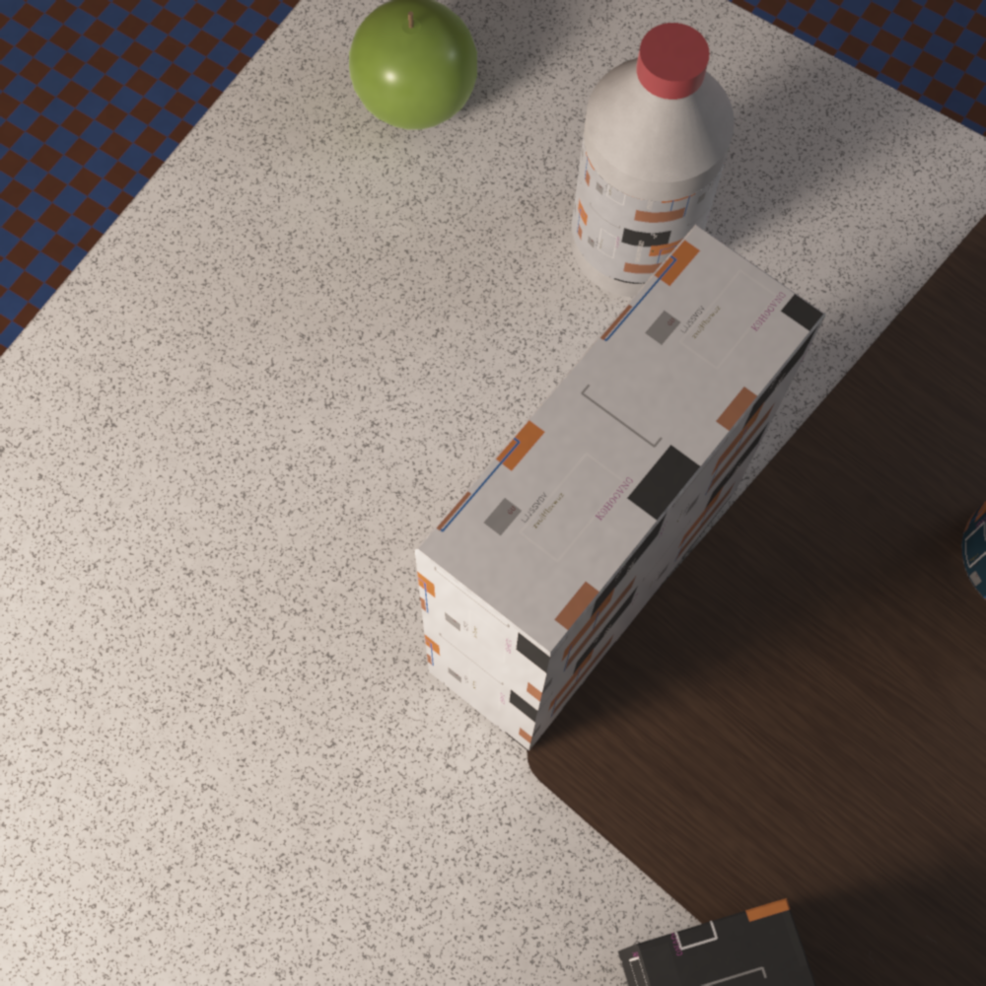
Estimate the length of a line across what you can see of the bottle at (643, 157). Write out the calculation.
Physical size ≈ 6.5 cm
Endpoints: (582, 149), (721, 169)
Size in pixels = √((721 − 582)² + (169 − 149)²) = 140 px
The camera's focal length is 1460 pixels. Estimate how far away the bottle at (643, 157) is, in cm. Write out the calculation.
Depth = focal length × physical size / size in pixels = 1460 × 6.5 / 140 = 67.8 cm
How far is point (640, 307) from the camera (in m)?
0.54
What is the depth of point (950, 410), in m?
0.74
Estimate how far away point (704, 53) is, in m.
0.62
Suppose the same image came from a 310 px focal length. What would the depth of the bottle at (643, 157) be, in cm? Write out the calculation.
Depth = focal length × physical size / size in pixels = 310 × 6.5 / 140 = 14.4 cm
